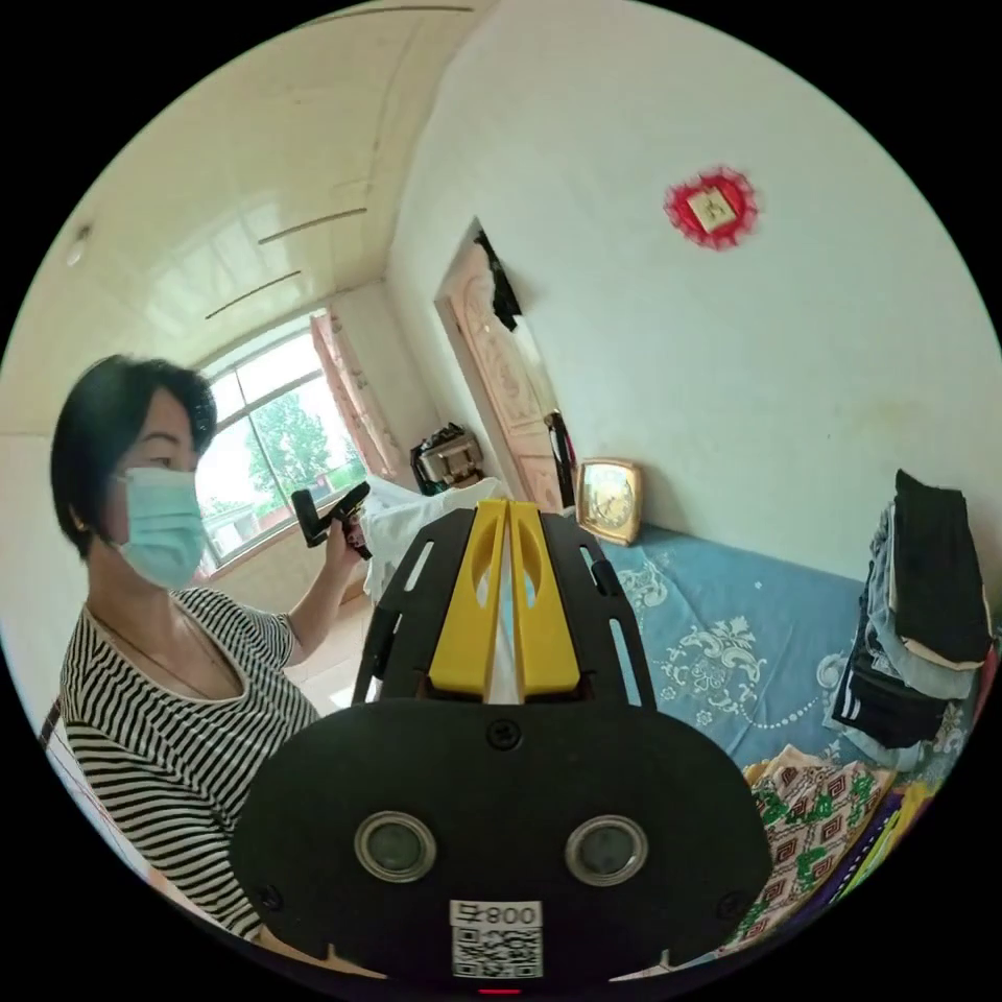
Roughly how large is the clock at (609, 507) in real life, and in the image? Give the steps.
Physical span ≈ 40.2 cm
Edge pixels: (609, 459), (609, 540)
Apparent span = 540 - 459 = 81 px
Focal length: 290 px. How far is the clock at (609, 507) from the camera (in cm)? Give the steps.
Distance = focal length × physical span / apparent span = 290 × 40.2 / 81 = 143.9 cm
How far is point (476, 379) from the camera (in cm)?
244.3
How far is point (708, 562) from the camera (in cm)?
96.4
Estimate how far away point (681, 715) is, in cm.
55.3
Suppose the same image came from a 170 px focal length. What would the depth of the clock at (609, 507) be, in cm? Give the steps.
Distance = focal length × physical span / apparent span = 170 × 40.2 / 81 = 84.4 cm
